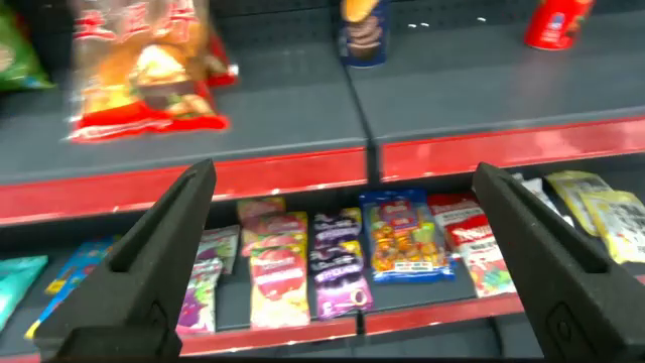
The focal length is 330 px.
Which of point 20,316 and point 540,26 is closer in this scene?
point 540,26

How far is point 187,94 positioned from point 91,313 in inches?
13.58

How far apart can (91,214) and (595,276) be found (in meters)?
0.418

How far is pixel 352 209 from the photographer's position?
0.795 meters

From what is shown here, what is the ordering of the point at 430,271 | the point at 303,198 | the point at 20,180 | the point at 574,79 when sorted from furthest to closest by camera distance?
the point at 303,198 > the point at 430,271 > the point at 574,79 > the point at 20,180

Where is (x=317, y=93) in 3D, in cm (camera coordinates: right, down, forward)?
(-0.5, -12.4, 43.3)

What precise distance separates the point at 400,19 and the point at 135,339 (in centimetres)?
61.0

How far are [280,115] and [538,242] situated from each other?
1.116 ft

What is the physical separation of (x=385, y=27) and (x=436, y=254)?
1.493ft

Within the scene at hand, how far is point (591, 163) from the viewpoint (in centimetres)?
88.1

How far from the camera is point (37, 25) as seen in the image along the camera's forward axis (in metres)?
0.516

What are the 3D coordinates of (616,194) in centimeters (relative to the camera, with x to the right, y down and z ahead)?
(70.9, 1.2, 79.8)

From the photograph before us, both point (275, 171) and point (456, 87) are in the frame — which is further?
point (456, 87)

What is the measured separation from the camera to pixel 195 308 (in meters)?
0.654

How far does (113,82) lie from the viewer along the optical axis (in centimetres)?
36.9

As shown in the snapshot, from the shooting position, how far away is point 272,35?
1.823 ft

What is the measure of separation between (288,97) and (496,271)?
0.550 metres

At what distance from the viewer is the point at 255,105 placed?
41.8cm

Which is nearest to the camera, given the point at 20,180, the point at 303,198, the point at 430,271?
the point at 20,180

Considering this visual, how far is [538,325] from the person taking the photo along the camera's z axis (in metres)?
0.090

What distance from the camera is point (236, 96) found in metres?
0.441

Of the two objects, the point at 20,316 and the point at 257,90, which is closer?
the point at 257,90

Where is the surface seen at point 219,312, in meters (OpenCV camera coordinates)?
(-0.205, 0.247, 0.663)
